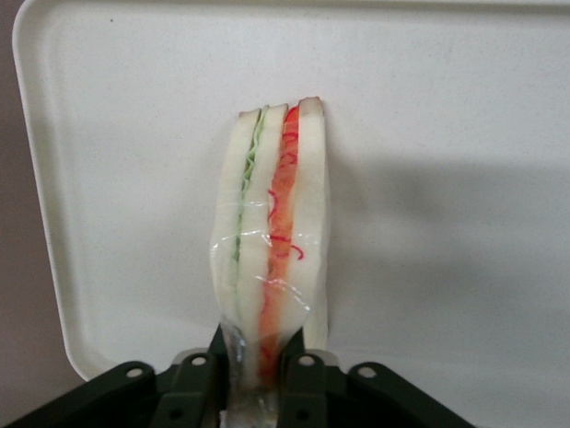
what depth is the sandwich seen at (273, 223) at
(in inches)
roughly 5.5 inches
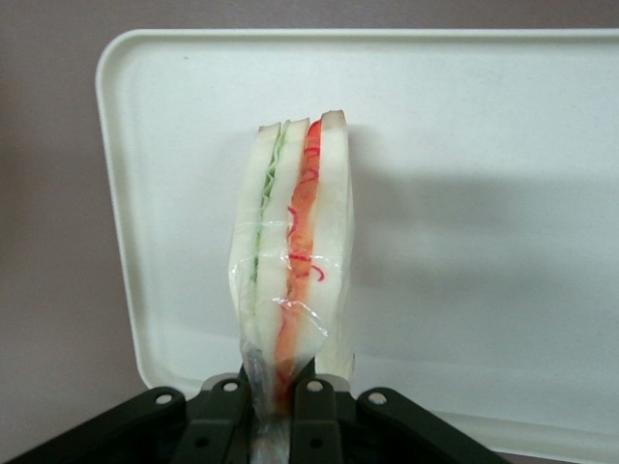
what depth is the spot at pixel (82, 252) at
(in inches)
roughly 11.0 inches
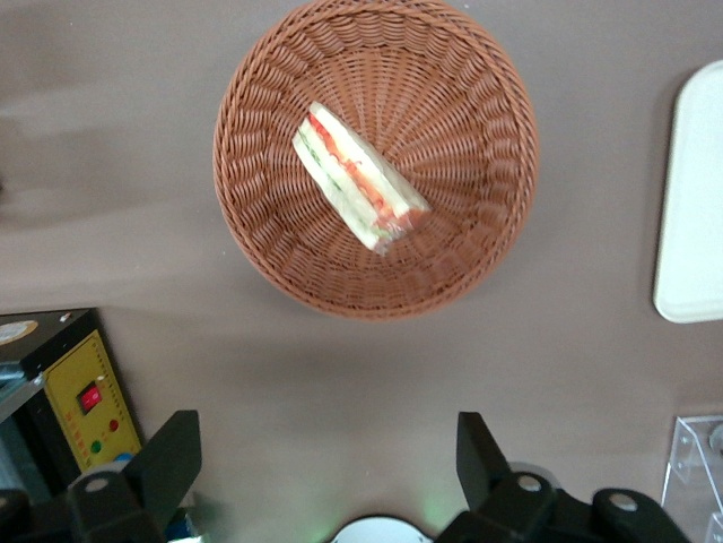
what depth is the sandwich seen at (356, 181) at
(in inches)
roughly 13.9 inches
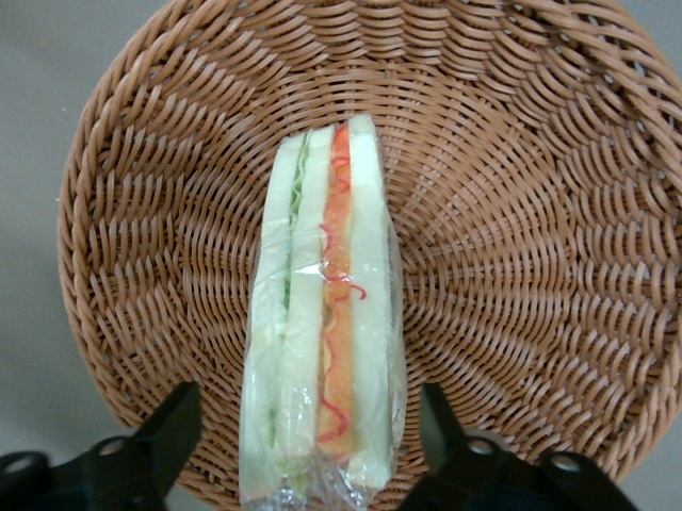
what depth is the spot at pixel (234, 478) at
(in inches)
roughly 9.1 inches
